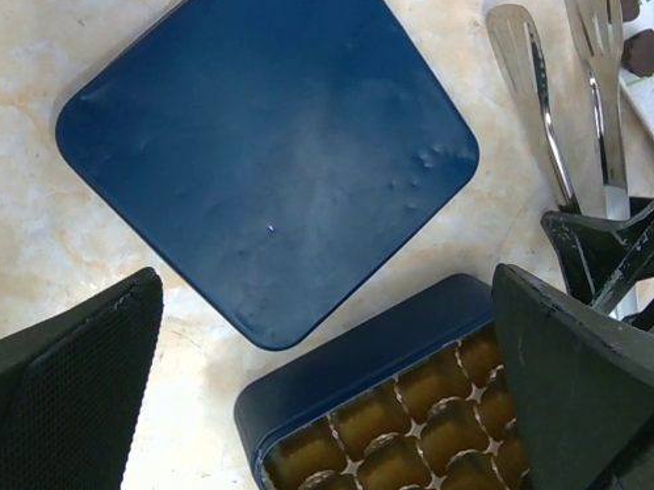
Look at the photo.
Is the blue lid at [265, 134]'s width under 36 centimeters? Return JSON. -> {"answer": true}
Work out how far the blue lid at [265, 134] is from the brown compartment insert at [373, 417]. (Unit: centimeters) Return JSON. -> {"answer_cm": 17}
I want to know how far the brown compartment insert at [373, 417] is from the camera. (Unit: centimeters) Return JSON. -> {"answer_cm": 33}
